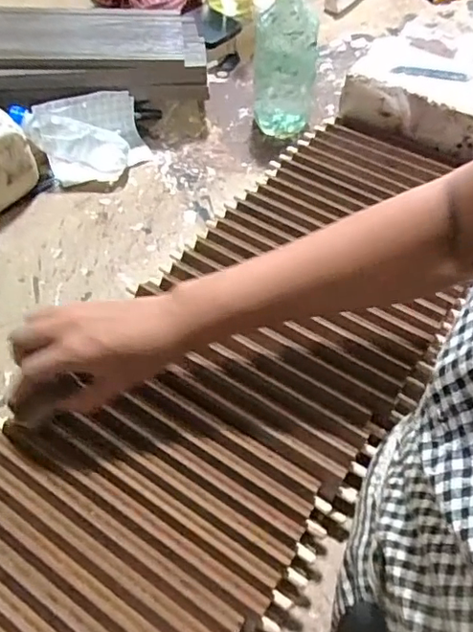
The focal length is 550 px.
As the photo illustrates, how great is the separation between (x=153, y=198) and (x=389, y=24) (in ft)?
1.962

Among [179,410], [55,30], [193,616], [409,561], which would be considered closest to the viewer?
[409,561]

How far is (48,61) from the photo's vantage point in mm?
682

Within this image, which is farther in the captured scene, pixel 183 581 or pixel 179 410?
pixel 179 410

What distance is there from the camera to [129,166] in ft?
2.389

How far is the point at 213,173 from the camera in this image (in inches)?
28.70

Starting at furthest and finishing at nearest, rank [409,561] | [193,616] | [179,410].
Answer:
[179,410] > [193,616] > [409,561]

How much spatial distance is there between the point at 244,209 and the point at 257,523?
34.6 cm

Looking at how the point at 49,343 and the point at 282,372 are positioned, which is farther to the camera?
the point at 282,372

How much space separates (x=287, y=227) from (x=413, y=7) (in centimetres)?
65.7

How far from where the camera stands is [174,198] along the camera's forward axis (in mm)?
699

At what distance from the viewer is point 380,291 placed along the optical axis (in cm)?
43.2

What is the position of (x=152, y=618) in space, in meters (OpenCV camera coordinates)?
(-0.059, 0.212, 0.393)

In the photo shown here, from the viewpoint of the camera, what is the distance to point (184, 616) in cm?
39.3

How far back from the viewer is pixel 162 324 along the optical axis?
431 mm

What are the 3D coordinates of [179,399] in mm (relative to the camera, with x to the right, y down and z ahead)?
(-49, 72, 482)

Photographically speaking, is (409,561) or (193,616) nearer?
(409,561)

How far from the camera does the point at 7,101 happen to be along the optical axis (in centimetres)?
71.2

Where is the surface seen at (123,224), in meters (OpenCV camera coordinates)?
(-0.137, -0.112, 0.674)

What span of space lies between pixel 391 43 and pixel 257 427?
0.746 meters

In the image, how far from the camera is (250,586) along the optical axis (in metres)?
0.402

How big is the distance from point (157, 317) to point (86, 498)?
0.153 m

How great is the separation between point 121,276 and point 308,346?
23.9cm
